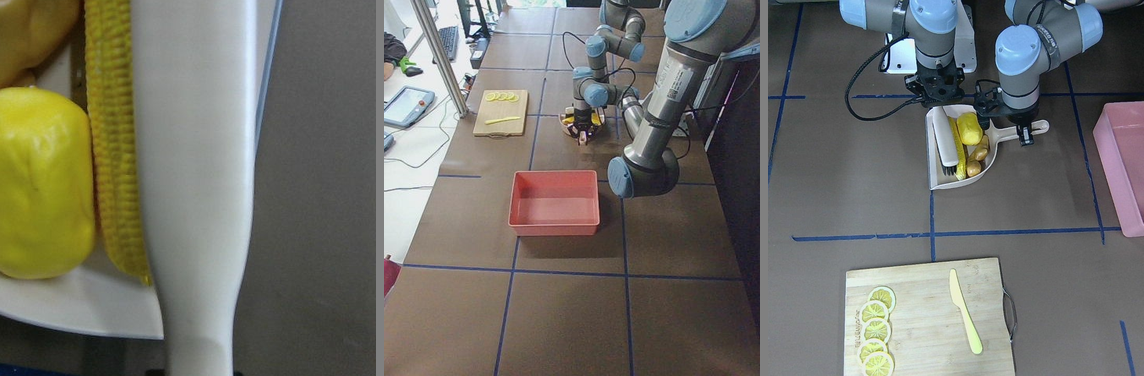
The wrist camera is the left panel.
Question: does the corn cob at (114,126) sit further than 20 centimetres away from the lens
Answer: No.

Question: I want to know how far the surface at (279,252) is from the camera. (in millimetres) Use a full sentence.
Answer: The range from the camera to the surface at (279,252) is 235 millimetres.

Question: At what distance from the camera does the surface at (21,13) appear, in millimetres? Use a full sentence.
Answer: From the viewpoint of this photo, the surface at (21,13) is 166 millimetres away.

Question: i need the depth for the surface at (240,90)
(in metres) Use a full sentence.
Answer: The surface at (240,90) has a depth from the camera of 0.106 metres.

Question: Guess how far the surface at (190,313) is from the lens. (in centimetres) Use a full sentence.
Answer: The surface at (190,313) sits 11.1 centimetres from the camera.

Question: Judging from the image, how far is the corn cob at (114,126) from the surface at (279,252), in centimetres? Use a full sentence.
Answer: The distance from the corn cob at (114,126) to the surface at (279,252) is 13.5 centimetres.

